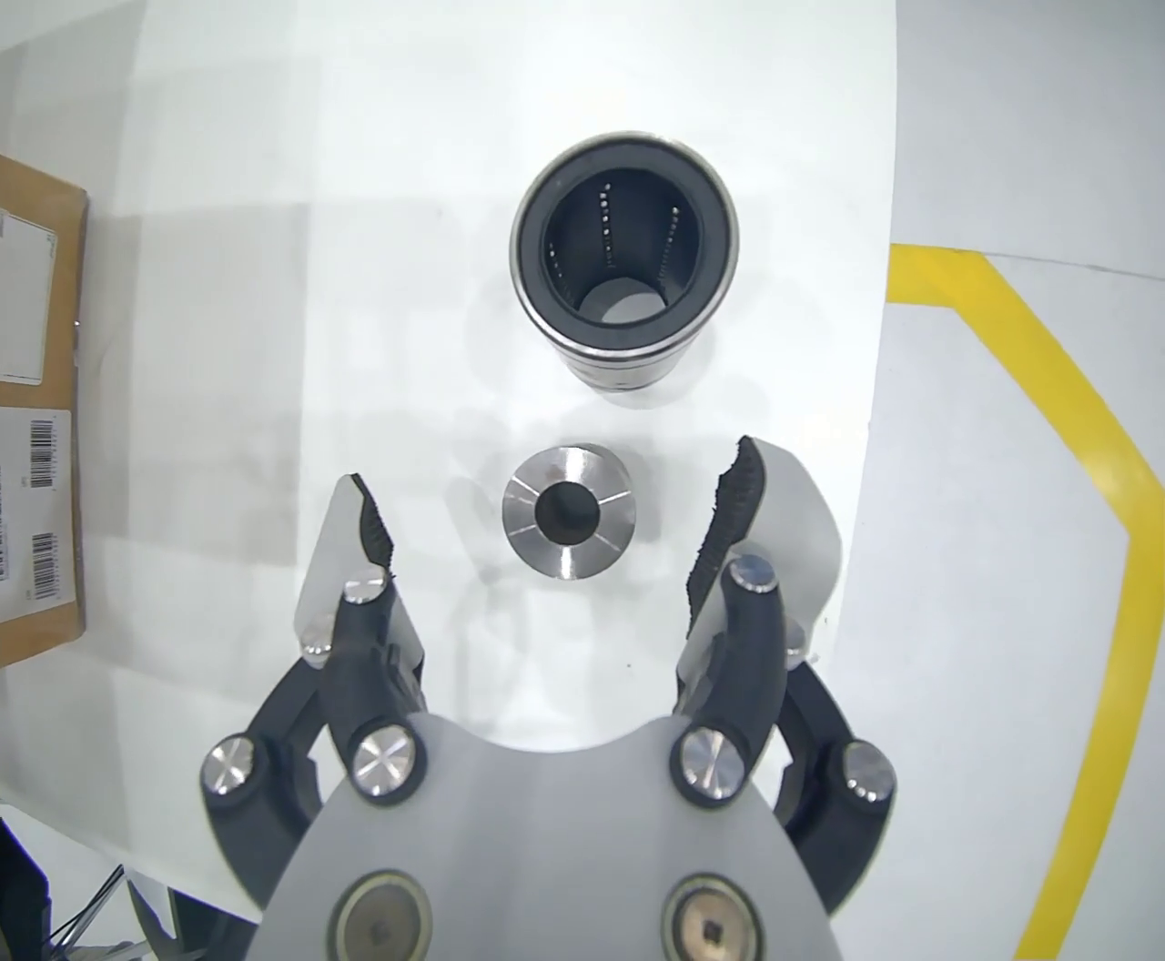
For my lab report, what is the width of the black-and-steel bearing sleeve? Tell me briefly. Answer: I'd put it at 5.1 cm.
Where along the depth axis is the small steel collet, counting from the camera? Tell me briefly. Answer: Roughly 12.4 cm.
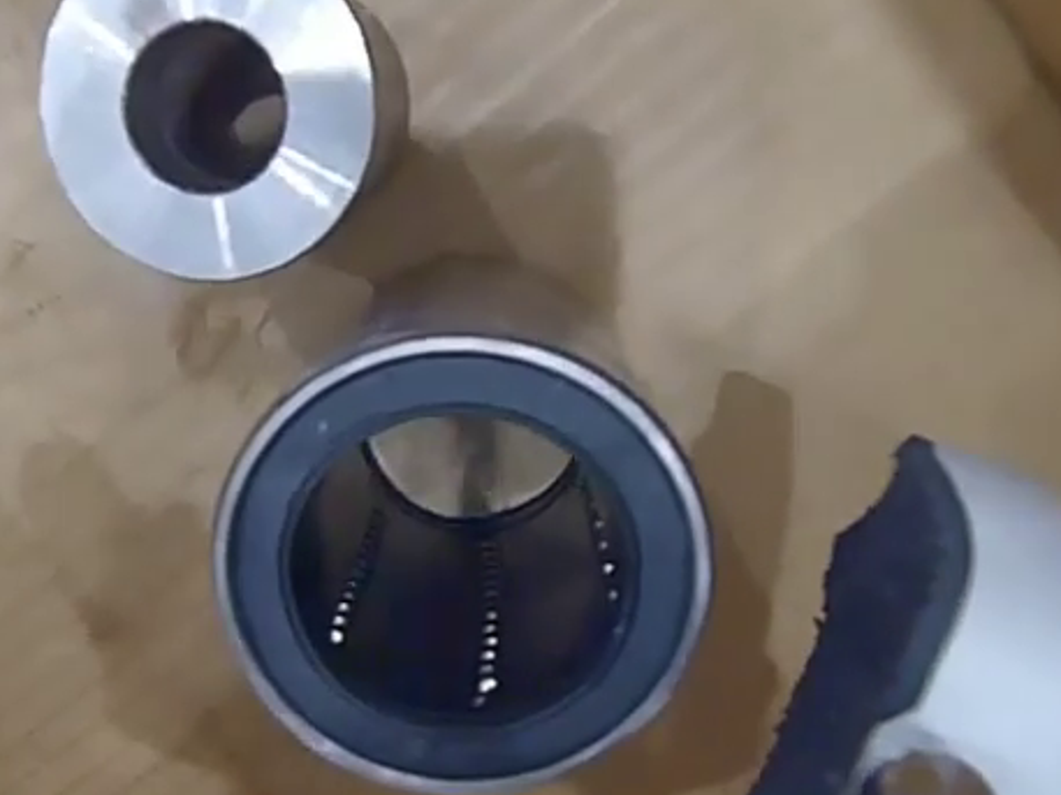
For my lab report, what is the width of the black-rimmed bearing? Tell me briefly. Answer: I'd put it at 4.9 cm.
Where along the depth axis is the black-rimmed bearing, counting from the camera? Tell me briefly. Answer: Roughly 16.1 cm.
